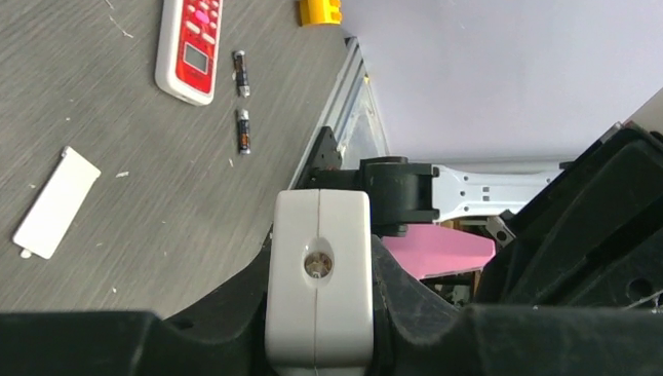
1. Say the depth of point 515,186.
It's roughly 511 millimetres from the lens.
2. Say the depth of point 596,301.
It's roughly 180 millimetres from the lens.
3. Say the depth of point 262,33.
It's roughly 463 millimetres from the lens.
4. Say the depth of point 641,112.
It's roughly 191 millimetres from the lens.
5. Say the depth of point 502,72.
It's roughly 705 millimetres from the lens.
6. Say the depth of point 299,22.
It's roughly 545 millimetres from the lens.
